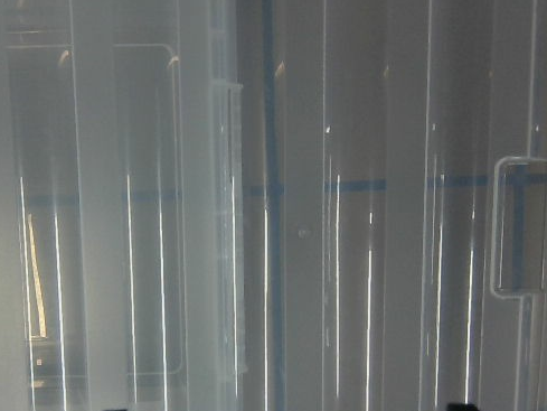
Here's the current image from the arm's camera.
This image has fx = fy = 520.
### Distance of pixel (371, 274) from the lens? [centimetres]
~33.4 centimetres

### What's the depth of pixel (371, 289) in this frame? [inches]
~13.2 inches

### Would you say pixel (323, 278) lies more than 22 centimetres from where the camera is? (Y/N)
Y

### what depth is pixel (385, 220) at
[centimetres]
~33.3 centimetres

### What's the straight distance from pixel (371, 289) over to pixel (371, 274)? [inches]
~0.4 inches

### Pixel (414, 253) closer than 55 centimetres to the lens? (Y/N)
Y

